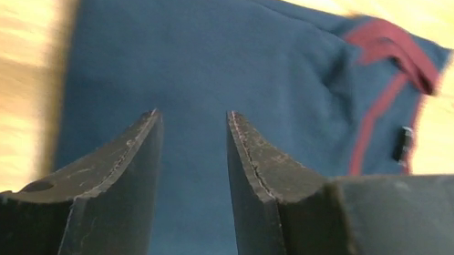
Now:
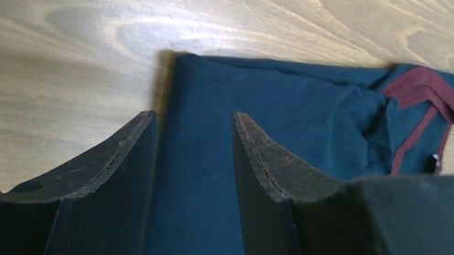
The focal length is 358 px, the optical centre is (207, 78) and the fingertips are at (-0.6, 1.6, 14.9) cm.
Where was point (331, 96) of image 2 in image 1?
[282, 32]
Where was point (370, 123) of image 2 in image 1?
[330, 72]
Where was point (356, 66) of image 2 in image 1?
[314, 10]
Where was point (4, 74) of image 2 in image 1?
out of view
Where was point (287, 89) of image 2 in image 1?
[229, 11]
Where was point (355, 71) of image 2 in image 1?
[312, 12]
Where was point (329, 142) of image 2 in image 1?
[283, 85]
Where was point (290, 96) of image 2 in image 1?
[232, 21]
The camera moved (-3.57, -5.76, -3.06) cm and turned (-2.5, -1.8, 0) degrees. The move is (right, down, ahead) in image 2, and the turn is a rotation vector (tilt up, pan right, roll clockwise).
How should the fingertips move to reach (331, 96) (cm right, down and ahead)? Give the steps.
In image 1: (282, 32)
Lens distortion: small
Without the rotation = (282, 32) rotated by (2.5, 1.8, 0) degrees = (294, 16)
Disparity in y = 16 − 96 = -80 px
Pixels from centre = 16 − 78 = -62 px
Depth = (focal length × move down − pixels from centre × move ahead) ÷ disparity = (358 × (-5.76) − (-62) × (-3.06)) ÷ (-80) = (-2062.08 − 189.72) ÷ (-80) = -2251.8 ÷ (-80) = 28.1 cm
Right of the camera = (x − centre x) × depth ÷ focal length = (331 − 207) × 28.1 ÷ 358 = 9.7 cm
Down from the camera = (y − centre y) × depth ÷ focal length = (96 − 78) × 28.1 ÷ 358 = 1.4 cm
Offset = (right, down, depth) − fingertips = (9.7, 1.4, 28.1) − (-0.6, 1.6, 14.9) = (10.3, -0.2, 13.2) cm
If I closed now, would that point be between the fingertips? no
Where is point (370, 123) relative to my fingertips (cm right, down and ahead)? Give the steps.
In image 1: (330, 72)
Lens distortion: small
Without the rotation = (330, 72) rotated by (2.5, 1.8, 0) degrees = (343, 56)
Disparity in y = 56 − 123 = -67 px
Pixels from centre = 56 − 78 = -22 px
Depth = (focal length × move down − pixels from centre × move ahead) ÷ disparity = (358 × (-5.76) − (-22) × (-3.06)) ÷ (-67) = (-2062.08 − 67.32) ÷ (-67) = -2129.4 ÷ (-67) = 31.8 cm
Right of the camera = (x − centre x) × depth ÷ focal length = (370 − 207) × 31.8 ÷ 358 = 14.5 cm
Down from the camera = (y − centre y) × depth ÷ focal length = (123 − 78) × 31.8 ÷ 358 = 4.0 cm
Offset = (right, down, depth) − fingertips = (14.5, 4.0, 31.8) − (-0.6, 1.6, 14.9) = (15.1, 2.4, 16.9) cm
If I closed now, would that point be between the fingertips? no
